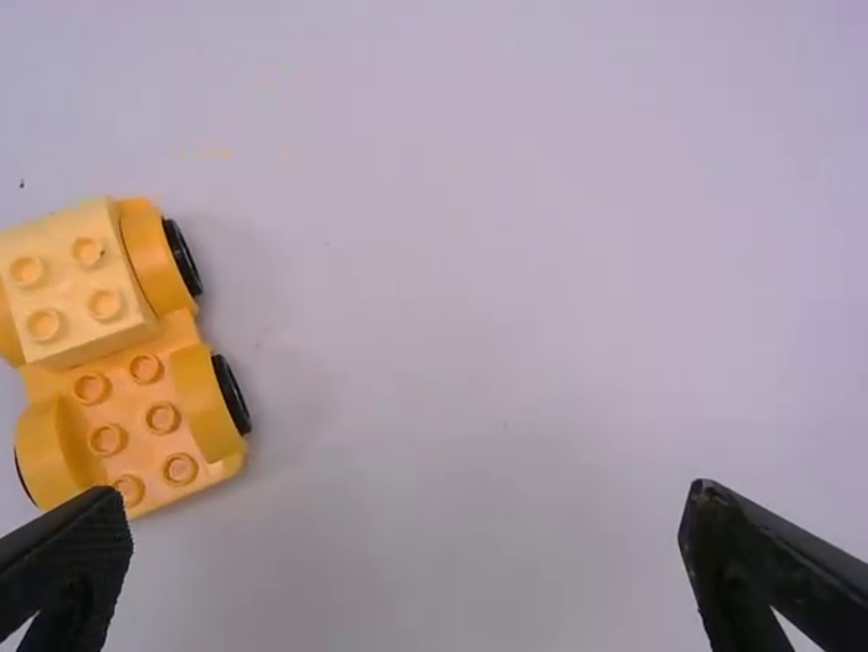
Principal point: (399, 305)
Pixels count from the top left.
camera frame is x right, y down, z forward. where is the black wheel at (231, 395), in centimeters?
(-4.9, 2.6, 16.9)

